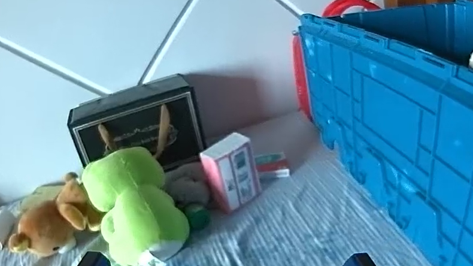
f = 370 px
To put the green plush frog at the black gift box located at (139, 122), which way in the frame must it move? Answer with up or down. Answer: up
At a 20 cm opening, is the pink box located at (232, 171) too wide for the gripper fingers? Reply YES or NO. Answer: NO
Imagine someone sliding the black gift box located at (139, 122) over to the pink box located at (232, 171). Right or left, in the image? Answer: right
